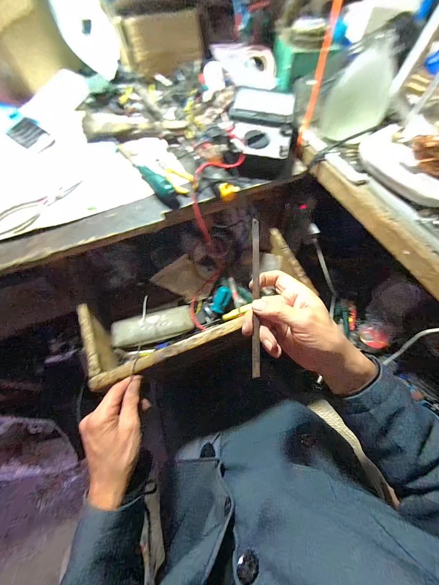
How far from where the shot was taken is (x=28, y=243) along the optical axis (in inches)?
14.10

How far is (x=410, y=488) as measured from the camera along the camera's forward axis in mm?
258

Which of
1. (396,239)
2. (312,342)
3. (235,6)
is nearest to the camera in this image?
(312,342)

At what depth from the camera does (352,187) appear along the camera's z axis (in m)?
0.389

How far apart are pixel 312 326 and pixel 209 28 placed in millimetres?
666

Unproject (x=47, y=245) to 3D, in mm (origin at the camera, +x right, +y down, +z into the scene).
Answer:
(-256, -70, 350)

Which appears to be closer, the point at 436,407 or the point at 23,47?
the point at 23,47

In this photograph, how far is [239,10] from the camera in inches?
18.07

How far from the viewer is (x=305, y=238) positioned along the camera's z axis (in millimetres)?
591

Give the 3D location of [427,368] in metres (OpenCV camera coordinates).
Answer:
(0.482, 0.178, 0.518)

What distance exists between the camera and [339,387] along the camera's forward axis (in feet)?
0.925

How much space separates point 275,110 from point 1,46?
0.480m

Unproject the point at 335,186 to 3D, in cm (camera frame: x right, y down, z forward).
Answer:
(20.7, -19.0, 41.7)

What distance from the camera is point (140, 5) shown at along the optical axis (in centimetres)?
45.7

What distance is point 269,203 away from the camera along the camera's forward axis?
0.556 metres

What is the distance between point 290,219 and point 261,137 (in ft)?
0.735

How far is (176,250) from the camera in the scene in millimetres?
495

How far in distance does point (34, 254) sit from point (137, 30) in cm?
47.1

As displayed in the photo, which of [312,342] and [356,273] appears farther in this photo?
[356,273]

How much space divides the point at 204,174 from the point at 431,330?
0.432m

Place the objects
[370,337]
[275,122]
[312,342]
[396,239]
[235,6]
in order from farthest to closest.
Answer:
[370,337], [235,6], [275,122], [396,239], [312,342]

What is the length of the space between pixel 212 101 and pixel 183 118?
0.076 m
